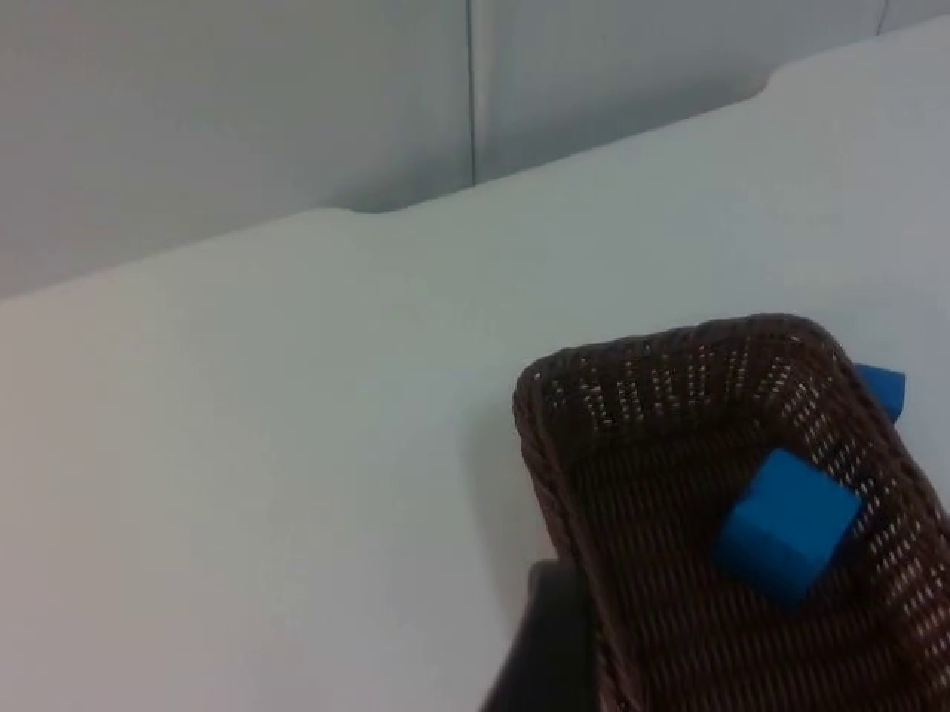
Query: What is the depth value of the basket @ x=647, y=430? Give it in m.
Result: about 0.551 m
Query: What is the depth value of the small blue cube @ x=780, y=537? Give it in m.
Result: about 0.447 m
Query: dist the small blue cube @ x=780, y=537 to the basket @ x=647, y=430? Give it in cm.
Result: about 12.2 cm
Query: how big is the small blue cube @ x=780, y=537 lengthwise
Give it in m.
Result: about 0.070 m
